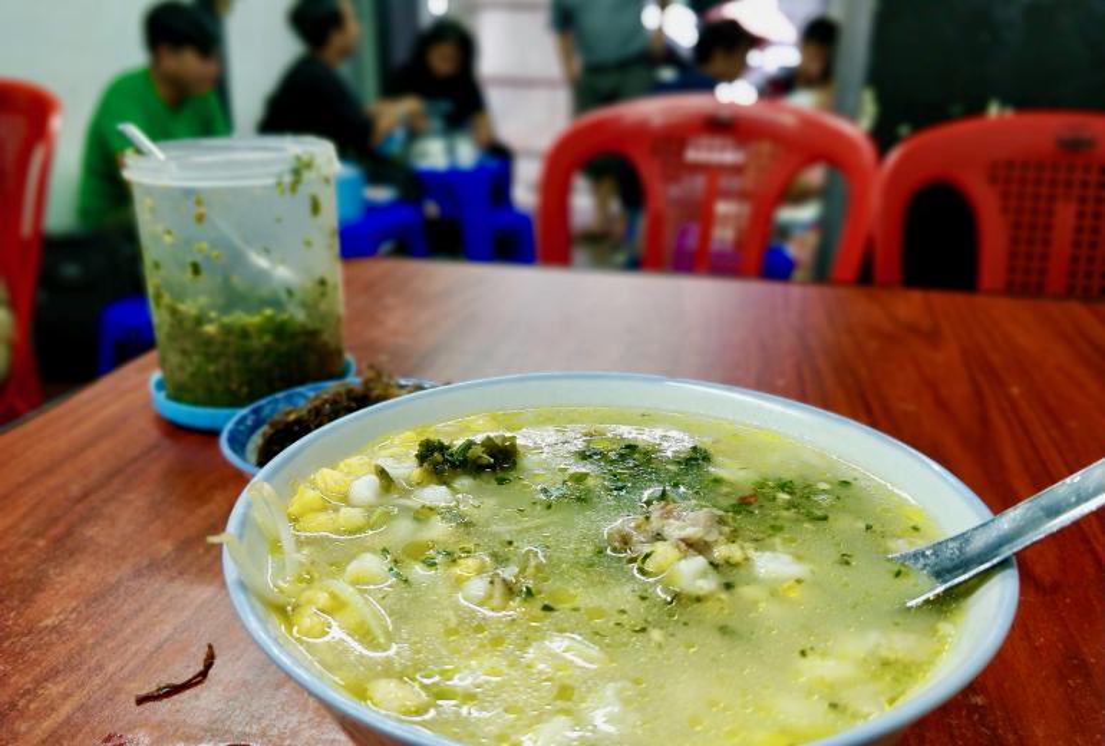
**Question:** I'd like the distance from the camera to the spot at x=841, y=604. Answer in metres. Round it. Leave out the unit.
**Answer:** 0.37

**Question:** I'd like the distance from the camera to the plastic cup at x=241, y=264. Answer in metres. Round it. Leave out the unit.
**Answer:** 0.57

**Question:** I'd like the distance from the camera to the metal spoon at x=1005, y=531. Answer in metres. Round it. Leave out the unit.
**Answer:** 0.36

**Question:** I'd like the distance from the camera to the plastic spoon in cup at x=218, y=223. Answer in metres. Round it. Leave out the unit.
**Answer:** 0.56

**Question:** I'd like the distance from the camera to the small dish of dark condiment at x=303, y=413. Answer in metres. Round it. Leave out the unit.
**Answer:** 0.51

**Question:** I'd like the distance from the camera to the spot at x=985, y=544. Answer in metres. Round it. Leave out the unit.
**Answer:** 0.36

